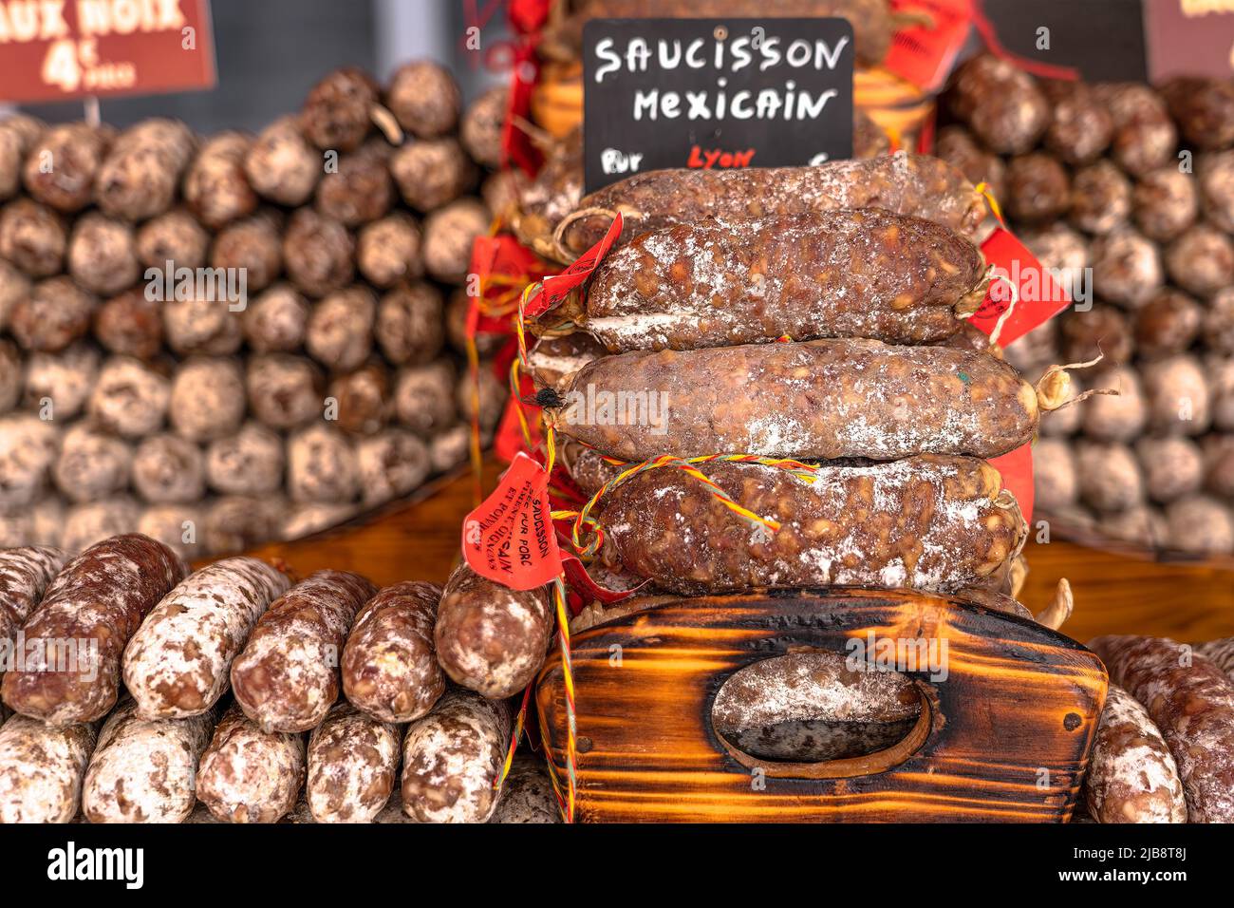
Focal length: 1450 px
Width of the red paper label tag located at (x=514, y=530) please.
approx. 39 millimeters
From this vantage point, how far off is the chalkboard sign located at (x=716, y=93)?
approx. 748 millimeters
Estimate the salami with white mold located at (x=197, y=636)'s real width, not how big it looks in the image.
approx. 40 millimeters
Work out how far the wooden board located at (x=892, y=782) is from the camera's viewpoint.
approx. 592 millimeters
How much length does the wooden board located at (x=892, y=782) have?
approx. 225 millimeters
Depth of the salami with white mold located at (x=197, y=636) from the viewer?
approx. 613 millimeters
